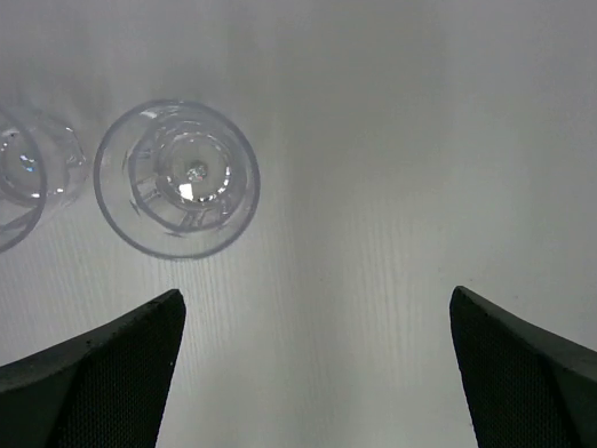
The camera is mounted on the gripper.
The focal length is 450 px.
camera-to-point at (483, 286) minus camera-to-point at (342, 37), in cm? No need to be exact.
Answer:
5cm
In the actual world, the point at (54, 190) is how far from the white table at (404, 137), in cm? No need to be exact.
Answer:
25cm
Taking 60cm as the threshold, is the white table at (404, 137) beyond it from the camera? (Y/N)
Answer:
N
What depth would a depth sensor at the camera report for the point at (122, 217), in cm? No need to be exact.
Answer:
32cm
